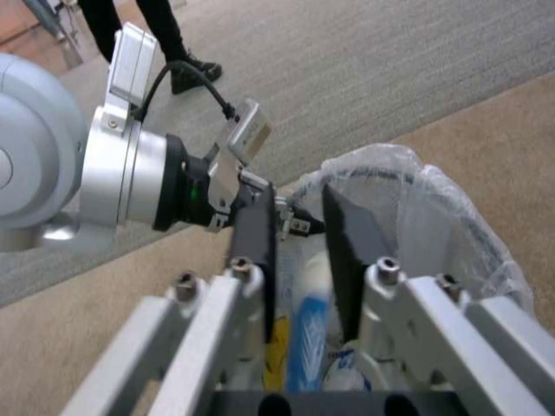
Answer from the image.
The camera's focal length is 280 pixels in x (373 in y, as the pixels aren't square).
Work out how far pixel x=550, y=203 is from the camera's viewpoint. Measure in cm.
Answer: 51.4 centimetres.
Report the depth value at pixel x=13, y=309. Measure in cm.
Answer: 85.4 centimetres.
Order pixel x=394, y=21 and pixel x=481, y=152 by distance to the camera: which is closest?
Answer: Pixel x=481, y=152.
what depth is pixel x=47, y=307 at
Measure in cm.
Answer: 81.1 centimetres.
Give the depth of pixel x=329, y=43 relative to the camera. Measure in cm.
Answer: 119.8 centimetres.
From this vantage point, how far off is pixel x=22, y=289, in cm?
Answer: 88.7 centimetres.
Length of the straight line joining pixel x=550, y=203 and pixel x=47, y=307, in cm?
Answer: 125.7 centimetres.
